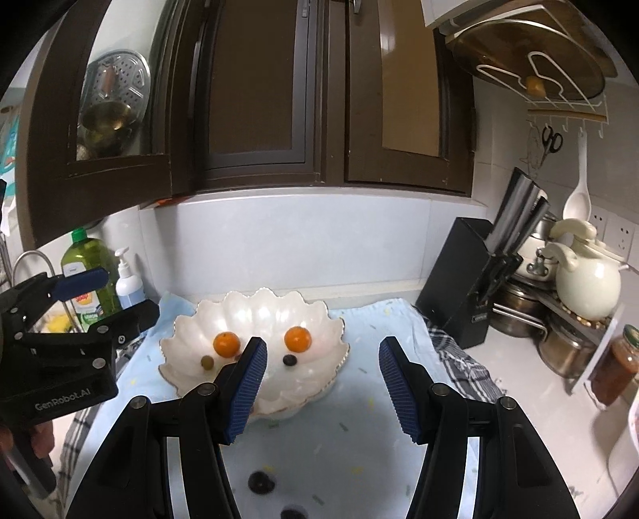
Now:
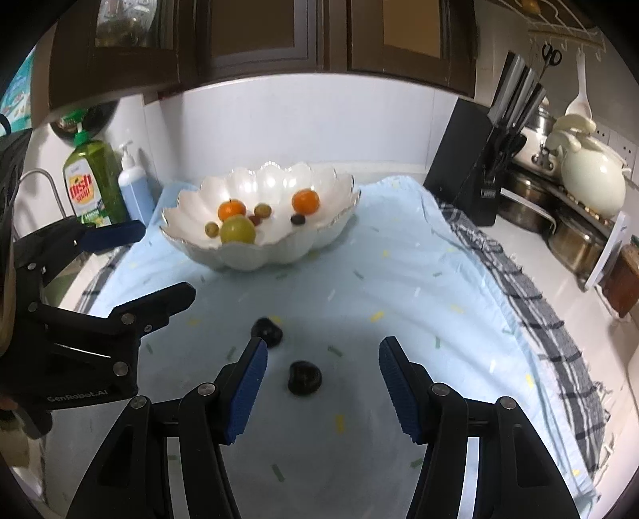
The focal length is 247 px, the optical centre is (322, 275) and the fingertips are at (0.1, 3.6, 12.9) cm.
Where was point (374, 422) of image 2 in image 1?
out of view
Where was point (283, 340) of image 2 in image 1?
[275, 489]
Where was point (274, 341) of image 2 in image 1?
[268, 489]
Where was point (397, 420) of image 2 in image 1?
out of view
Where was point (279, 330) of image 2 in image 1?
[272, 482]
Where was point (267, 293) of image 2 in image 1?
[261, 442]
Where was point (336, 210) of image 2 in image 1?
[327, 352]
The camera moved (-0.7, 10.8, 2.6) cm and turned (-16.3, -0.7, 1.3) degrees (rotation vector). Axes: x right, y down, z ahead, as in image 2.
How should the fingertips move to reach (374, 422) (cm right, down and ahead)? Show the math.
In image 1: out of view, so can't triangulate
Estimated depth ≈ 15.7 cm
Right of the camera ≈ 3.9 cm
Down from the camera ≈ 11.0 cm
From the fingertips = (right, down, depth) - fingertips = (3.9, 11.0, 15.7) - (0.1, 3.6, 12.9) = (3.8, 7.4, 2.8) cm
Would closing now pinch that exact spot? no
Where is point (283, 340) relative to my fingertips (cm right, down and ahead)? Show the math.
In image 1: (275, 489)
Lens distortion: too large to triangulate
Estimated depth ≈ 21.7 cm
Right of the camera ≈ -3.6 cm
Down from the camera ≈ 5.9 cm
From the fingertips = (right, down, depth) - fingertips = (-3.6, 5.9, 21.7) - (0.1, 3.6, 12.9) = (-3.7, 2.3, 8.8) cm
Would closing now pinch that exact spot? no
